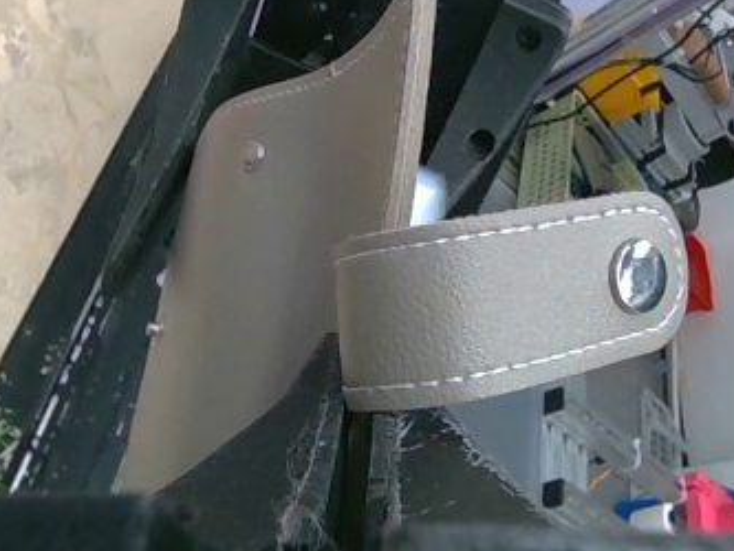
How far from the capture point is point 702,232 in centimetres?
361.4

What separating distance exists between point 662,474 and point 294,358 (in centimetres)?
103.1

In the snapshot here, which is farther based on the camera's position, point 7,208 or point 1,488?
point 7,208

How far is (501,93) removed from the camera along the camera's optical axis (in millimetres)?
237

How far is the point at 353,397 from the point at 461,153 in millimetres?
140

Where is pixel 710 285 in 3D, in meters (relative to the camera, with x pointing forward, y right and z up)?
(3.408, 1.396, -0.041)

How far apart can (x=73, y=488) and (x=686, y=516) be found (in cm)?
56.4

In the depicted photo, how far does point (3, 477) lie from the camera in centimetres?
52.7

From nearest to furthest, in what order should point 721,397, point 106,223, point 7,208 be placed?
point 7,208, point 106,223, point 721,397

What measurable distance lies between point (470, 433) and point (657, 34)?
46.0 centimetres

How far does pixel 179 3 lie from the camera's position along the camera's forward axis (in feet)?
2.60

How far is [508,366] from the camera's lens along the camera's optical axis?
10.8 cm

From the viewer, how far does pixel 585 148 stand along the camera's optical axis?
118.4 centimetres

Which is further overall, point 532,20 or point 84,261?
point 84,261

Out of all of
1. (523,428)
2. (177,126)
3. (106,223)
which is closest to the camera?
(177,126)

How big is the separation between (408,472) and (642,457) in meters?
1.03

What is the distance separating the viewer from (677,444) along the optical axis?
3103 mm

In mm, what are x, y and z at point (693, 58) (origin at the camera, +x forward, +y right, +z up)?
(906, 359, 238)

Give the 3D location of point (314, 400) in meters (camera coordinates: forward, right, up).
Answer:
(0.109, -0.006, -0.015)

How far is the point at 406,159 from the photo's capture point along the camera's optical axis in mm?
139

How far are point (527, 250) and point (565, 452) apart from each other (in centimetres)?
89.9

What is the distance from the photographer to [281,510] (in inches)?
2.98

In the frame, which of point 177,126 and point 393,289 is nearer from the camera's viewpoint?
point 393,289
